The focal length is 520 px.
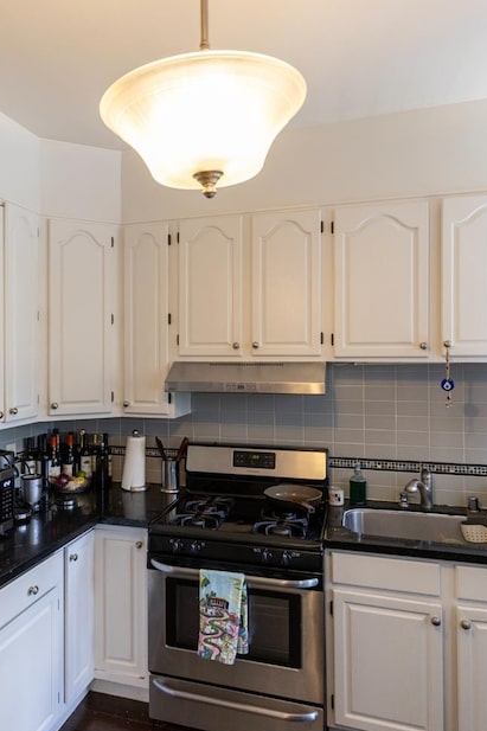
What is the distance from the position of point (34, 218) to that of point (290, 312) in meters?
1.40

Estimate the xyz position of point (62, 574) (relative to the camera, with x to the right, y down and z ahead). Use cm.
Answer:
(-79, 90, 221)

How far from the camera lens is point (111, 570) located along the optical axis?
245cm

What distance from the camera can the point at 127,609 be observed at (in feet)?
8.01

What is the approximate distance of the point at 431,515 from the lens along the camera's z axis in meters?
2.63

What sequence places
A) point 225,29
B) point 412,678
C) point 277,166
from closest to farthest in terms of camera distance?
point 225,29, point 412,678, point 277,166

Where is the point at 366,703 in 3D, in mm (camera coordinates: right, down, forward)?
(496, 1390, 2252)

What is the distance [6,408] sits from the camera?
2.34 m

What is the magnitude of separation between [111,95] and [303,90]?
373mm

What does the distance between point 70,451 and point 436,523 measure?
1934mm

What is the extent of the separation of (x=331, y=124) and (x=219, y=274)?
2.98ft

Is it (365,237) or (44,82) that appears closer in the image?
(44,82)

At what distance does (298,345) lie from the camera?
8.46 ft

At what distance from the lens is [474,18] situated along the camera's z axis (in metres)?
1.82

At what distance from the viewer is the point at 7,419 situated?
7.69ft

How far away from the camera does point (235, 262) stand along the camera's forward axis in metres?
2.65

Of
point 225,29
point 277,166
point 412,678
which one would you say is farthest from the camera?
point 277,166

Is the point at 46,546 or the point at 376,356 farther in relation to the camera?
the point at 376,356

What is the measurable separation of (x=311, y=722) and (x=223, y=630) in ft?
1.71

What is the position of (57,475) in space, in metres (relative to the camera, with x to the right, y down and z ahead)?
(-1.01, 0.60, 2.75)

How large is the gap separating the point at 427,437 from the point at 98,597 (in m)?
1.80

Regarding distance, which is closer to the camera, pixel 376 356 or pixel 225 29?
pixel 225 29

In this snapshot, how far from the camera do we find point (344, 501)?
9.02 ft
